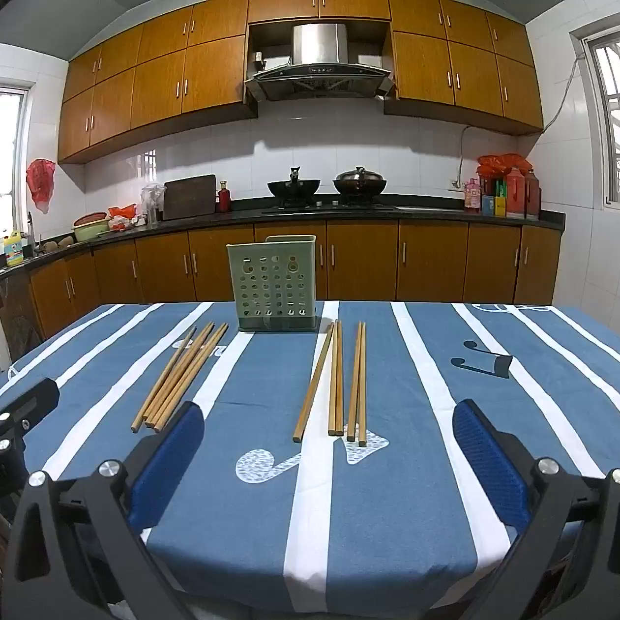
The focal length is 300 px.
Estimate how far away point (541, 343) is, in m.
0.42
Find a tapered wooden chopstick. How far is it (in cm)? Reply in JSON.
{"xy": [329, 338], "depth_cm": 45.4}
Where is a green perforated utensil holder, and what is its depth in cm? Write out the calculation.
Location: (274, 289)
Edges: (232, 284), (315, 282)
Span in the image = √((315 − 232)² + (284 − 282)²) = 83 px
True span ≈ 13.0 cm
Depth = focal length × true span ÷ span in the image = 300 × 13.0 ÷ 83 = 47.0 cm
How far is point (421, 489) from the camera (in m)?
0.20
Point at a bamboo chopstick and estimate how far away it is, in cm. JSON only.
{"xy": [187, 378], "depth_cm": 34.4}
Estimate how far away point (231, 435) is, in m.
0.27
